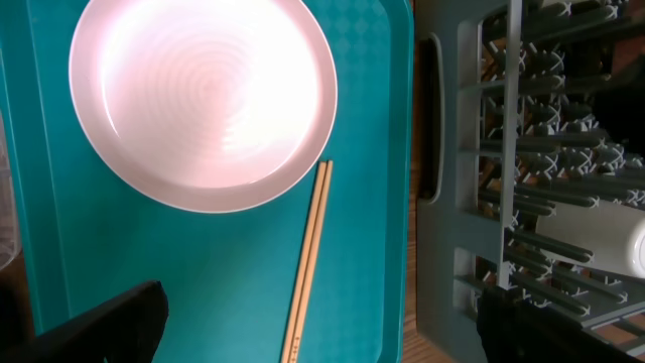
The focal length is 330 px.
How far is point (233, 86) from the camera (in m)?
0.259
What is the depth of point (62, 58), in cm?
22.4
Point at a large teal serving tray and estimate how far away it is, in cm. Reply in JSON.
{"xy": [108, 241], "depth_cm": 24.9}
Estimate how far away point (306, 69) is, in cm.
27.1
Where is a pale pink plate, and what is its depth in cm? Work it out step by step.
Position in the image: (203, 75)
Edges: (75, 106), (336, 106)
Size in pixels = 336 - 75 = 261 px
Physical size: about 18.3 cm
Depth = focal length * physical size / size in pixels = 330 * 18.3 / 261 = 23.1 cm
